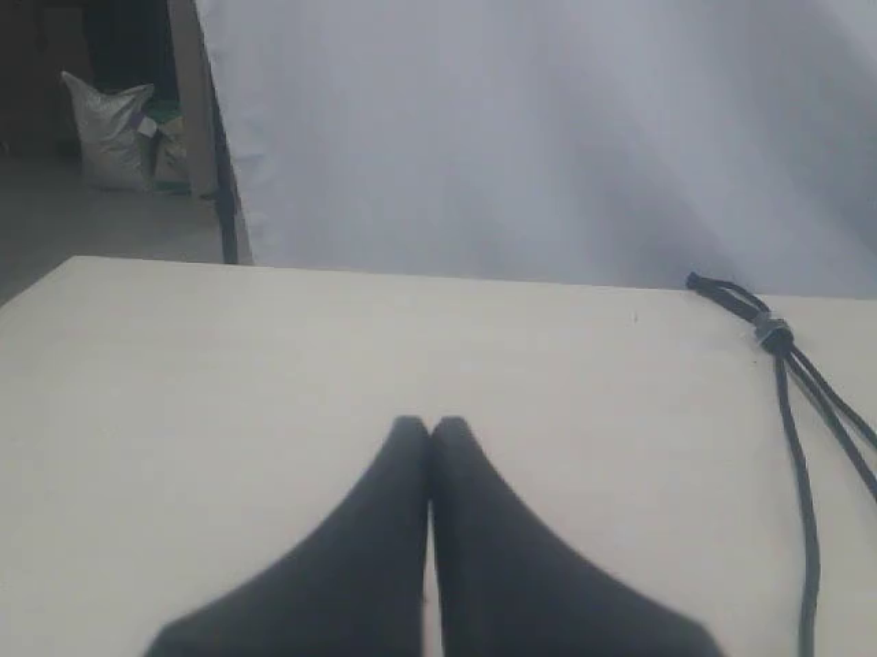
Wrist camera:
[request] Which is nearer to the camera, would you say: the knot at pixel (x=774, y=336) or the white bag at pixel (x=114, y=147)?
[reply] The knot is nearer the lens.
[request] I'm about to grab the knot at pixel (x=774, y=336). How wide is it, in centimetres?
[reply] About 3 centimetres.
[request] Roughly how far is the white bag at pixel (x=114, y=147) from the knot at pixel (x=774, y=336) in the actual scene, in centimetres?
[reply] Straight line: 197 centimetres.
